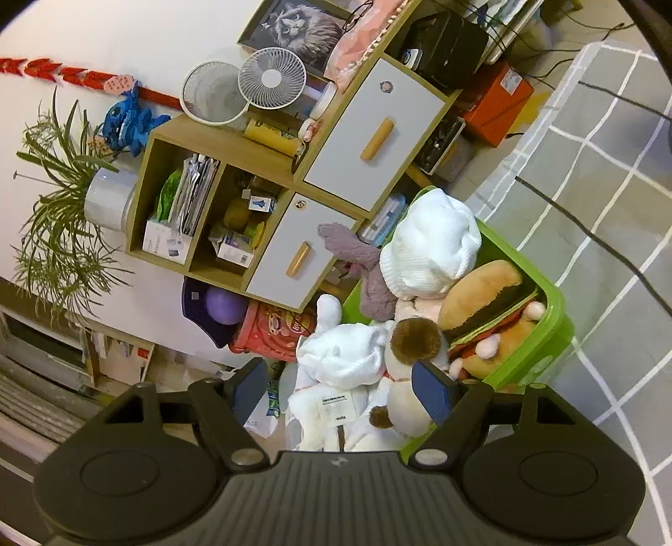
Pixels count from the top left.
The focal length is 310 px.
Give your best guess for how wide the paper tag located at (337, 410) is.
The real width of the paper tag located at (337, 410) is roughly 33 millimetres.
